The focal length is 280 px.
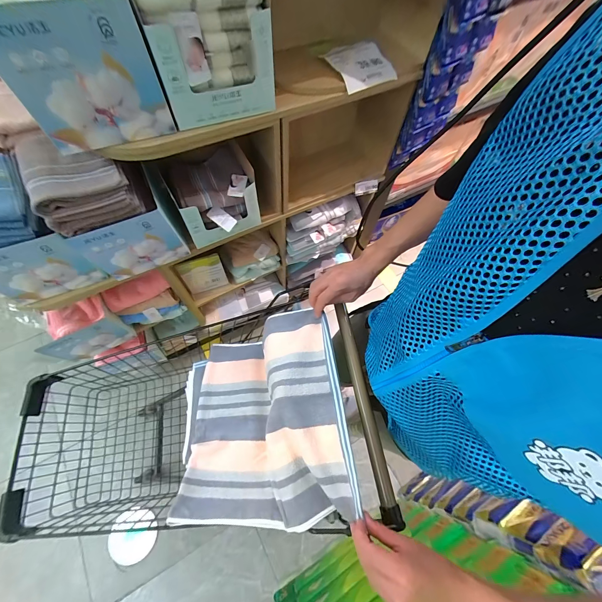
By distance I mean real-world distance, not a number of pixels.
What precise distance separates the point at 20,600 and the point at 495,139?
6.416 feet

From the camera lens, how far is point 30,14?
1.128 feet

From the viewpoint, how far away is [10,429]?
127.6 centimetres

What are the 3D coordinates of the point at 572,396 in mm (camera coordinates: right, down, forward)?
(198, 70, 201)

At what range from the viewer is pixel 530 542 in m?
0.582

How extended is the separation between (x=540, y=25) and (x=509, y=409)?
1.279 m

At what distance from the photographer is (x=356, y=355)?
564mm

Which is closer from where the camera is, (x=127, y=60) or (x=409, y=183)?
(x=127, y=60)

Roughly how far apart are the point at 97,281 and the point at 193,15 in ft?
2.042

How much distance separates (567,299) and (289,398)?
0.401 meters

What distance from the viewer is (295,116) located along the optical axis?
0.613m

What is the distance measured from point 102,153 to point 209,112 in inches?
8.46

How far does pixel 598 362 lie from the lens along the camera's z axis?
0.182m

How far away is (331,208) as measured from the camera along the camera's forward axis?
987mm

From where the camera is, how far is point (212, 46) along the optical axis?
454 millimetres

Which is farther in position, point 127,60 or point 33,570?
point 33,570

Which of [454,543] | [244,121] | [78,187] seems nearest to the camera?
[78,187]

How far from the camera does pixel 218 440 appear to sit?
1.990 feet

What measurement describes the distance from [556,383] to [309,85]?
2.309ft

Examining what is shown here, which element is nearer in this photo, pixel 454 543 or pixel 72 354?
pixel 454 543

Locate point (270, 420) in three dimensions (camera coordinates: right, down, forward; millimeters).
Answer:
(-55, 217, 499)

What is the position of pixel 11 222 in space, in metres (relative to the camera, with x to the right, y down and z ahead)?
(-0.550, -0.149, 0.523)

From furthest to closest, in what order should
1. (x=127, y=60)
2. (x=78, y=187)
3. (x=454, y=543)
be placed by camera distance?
1. (x=454, y=543)
2. (x=78, y=187)
3. (x=127, y=60)
